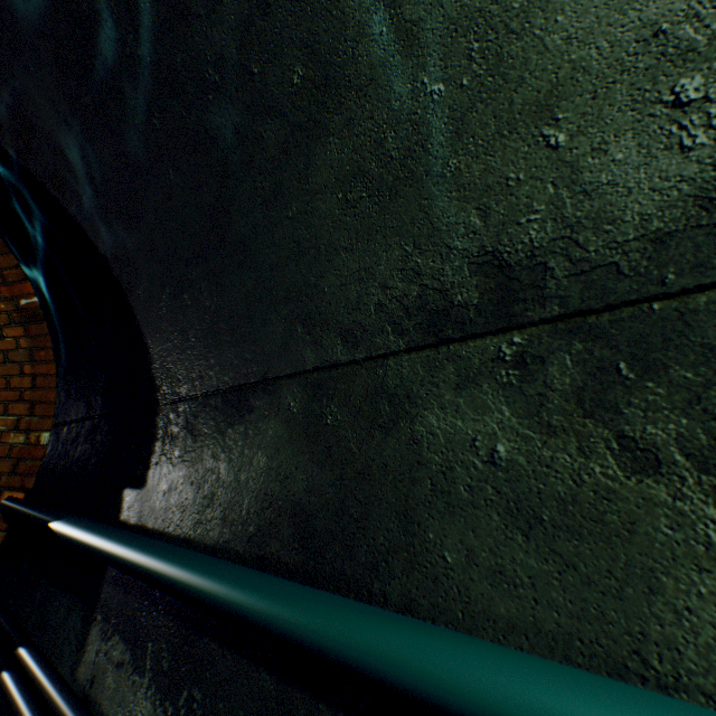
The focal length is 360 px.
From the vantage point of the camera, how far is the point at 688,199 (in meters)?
0.61

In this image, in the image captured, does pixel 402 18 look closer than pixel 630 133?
No

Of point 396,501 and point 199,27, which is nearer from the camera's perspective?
point 396,501

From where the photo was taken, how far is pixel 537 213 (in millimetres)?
762

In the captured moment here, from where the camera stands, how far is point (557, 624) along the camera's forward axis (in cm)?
58

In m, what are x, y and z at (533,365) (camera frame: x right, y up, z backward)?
(0.35, -0.01, -0.72)

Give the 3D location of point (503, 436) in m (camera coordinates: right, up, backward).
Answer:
(0.29, -0.16, -0.72)

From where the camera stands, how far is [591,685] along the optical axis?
1.52 ft

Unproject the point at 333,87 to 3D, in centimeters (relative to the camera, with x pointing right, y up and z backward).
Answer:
(-7, 81, -107)

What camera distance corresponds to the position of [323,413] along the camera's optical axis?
105 centimetres

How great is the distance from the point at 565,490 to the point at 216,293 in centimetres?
142

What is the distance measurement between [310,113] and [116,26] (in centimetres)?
106

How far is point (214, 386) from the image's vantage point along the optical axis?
1.48m

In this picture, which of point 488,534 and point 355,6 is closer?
point 488,534

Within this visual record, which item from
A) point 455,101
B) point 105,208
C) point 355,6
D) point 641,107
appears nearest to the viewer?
point 641,107

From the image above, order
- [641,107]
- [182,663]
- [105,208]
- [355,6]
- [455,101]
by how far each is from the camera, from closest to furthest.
[641,107]
[455,101]
[355,6]
[182,663]
[105,208]

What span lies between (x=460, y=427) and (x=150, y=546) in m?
1.13

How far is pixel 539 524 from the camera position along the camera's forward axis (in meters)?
0.64

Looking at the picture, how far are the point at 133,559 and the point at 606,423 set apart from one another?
1.43 meters

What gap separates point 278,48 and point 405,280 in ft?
2.94

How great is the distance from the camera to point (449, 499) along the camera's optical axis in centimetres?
75

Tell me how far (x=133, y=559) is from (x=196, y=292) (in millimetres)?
1068

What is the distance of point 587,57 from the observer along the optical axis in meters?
0.71
